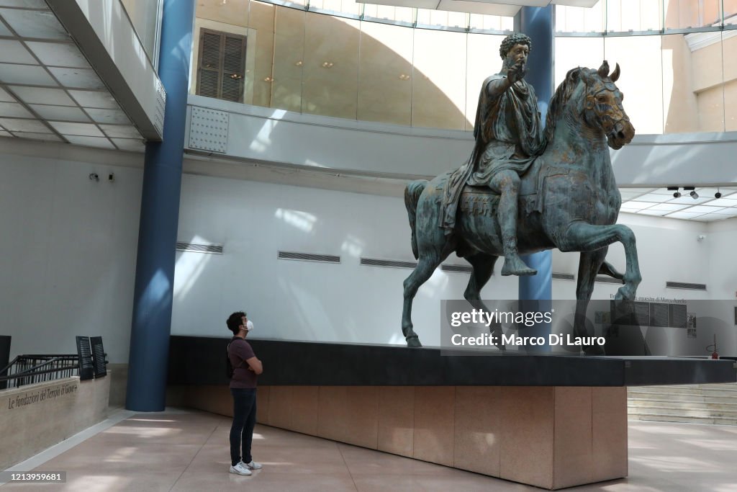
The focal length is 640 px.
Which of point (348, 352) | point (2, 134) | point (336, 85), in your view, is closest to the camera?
point (348, 352)

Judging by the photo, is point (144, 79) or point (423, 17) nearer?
point (144, 79)

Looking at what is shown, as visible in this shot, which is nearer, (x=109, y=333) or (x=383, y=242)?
(x=109, y=333)

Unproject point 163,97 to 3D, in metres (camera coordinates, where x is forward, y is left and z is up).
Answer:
(11.69, 3.74, 2.71)

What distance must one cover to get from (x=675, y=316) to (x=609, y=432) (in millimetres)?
1397

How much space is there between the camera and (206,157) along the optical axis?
13461 millimetres

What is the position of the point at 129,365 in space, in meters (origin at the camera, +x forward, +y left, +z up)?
(11.58, 4.33, -2.16)

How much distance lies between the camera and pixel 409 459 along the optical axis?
7.30 meters

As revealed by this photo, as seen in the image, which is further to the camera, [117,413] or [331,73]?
[331,73]

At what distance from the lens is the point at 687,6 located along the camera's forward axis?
1595 cm

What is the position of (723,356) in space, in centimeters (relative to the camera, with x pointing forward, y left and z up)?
(1809, -1004, -313)

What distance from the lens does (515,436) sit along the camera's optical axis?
20.3 ft

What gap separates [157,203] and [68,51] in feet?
12.7

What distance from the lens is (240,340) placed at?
19.8ft

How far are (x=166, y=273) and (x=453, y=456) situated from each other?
22.6 ft

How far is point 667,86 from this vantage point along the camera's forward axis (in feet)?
51.0

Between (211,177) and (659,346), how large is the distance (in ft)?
34.4

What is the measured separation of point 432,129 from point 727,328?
451 inches

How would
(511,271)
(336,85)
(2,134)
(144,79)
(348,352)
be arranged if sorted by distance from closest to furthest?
(511,271) → (348,352) → (144,79) → (2,134) → (336,85)

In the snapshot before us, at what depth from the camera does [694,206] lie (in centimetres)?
1716

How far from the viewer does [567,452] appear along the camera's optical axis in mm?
6016

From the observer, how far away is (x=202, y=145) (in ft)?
42.7

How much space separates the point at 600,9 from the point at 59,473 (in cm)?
1575
